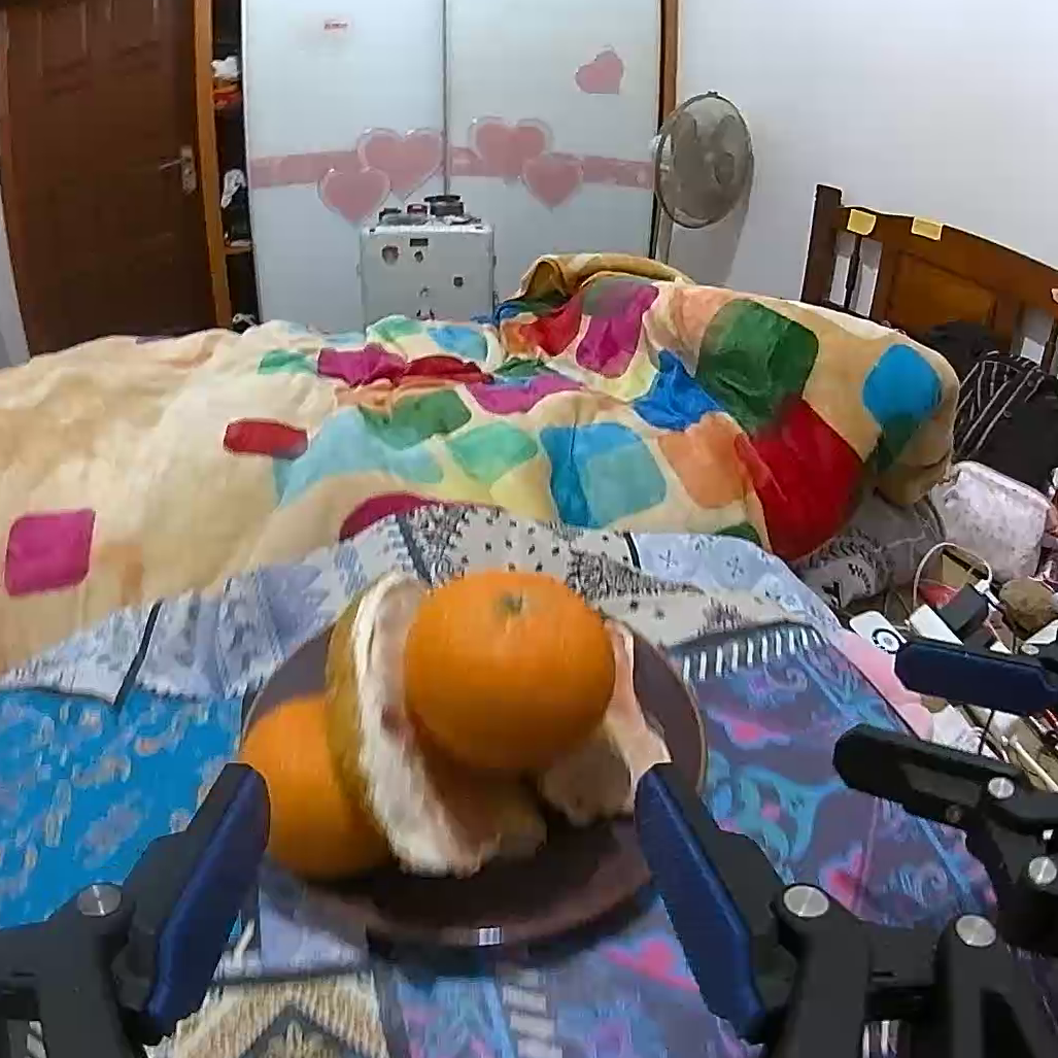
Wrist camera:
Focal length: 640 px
[INFO] Euclidean the orange at (510, 662)–the brown plate at (556, 905): 3.7 inches
[INFO] the orange at (510, 662) real width: 2.4 inches
[INFO] the orange at (510, 662) depth value: 6.5 inches
[INFO] more remote of the brown plate at (556, 905) and the bunched colourful quilt at (556, 431): The bunched colourful quilt
